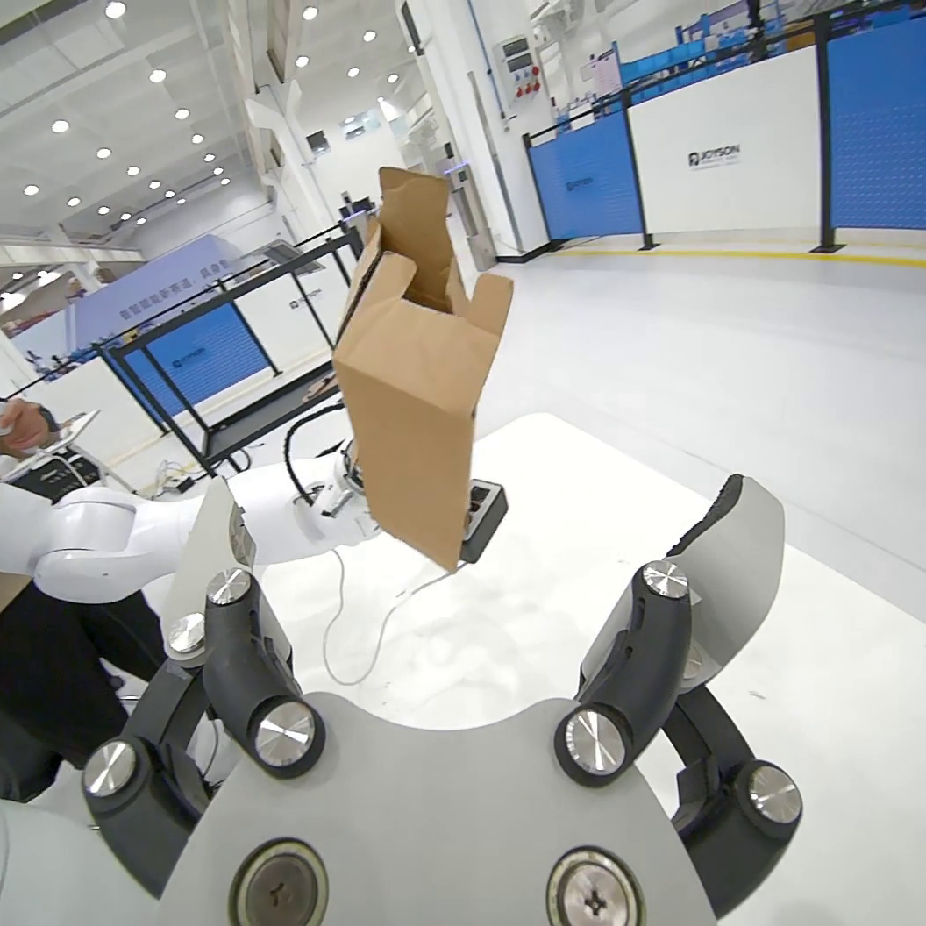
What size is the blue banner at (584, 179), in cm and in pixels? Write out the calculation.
Physical size ≈ 85.8 cm
Edges: (575, 123), (594, 235)
Apparent size = √((594 − 575)² + (235 − 123)²) = 114 px
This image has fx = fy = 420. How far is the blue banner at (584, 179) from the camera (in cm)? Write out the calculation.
Depth = focal length × physical size / apparent size = 420 × 85.8 / 114 = 316.1 cm
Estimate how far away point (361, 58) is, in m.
4.689
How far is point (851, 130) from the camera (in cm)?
176.1
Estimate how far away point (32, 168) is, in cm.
420.4
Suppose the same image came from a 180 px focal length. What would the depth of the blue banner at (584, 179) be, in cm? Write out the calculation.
Depth = focal length × physical size / apparent size = 180 × 85.8 / 114 = 135.5 cm
